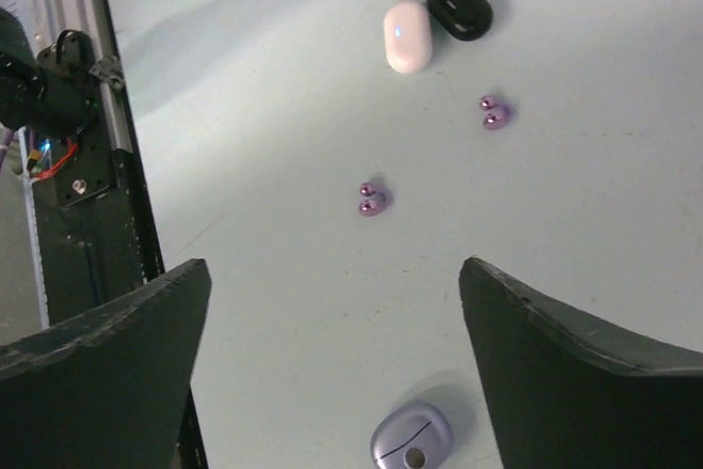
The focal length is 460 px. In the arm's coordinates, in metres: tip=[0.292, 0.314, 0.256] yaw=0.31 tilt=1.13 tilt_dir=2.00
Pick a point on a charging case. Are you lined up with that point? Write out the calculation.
Charging case: pixel (409, 30)
Spot straight below the gripper: (408, 300)
Gap right in the image ≈ 0.013 m
Gap up in the image ≈ 0.226 m
Image right, in the arm's axes = (cos(yaw), sin(yaw)) = (cos(0.31), sin(0.31)) = (0.952, 0.305)
Image up, in the arm's axes = (-sin(yaw), cos(yaw)) = (-0.305, 0.952)
Move = gap right * image right + gap up * image up = 0.013 * (0.952, 0.305) + 0.226 * (-0.305, 0.952) = (-0.057, 0.219) m
New position = tip + move = (0.292, 0.314) + (-0.057, 0.219) = (0.235, 0.533) m
Length of the move = sqrt((-0.057)^2 + 0.219^2) = 0.226 m
Lined up (within 0.02 m)? 0.226 >= 0.02, so no
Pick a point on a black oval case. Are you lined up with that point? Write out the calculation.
Black oval case: pixel (459, 6)
Spot straight below the gripper: (408, 300)
Gap right in the image ≈ 0.056 m
Gap up in the image ≈ 0.240 m
Image right, in the arm's axes = (cos(yaw), sin(yaw)) = (cos(0.31), sin(0.31)) = (0.952, 0.305)
Image up, in the arm's axes = (-sin(yaw), cos(yaw)) = (-0.305, 0.952)
Move = gap right * image right + gap up * image up = 0.056 * (0.952, 0.305) + 0.240 * (-0.305, 0.952) = (-0.020, 0.246) m
New position = tip + move = (0.292, 0.314) + (-0.020, 0.246) = (0.272, 0.560) m
Length of the move = sqrt((-0.020)^2 + 0.246^2) = 0.247 m
Lined up (within 0.02 m)? 0.247 >= 0.02, so no
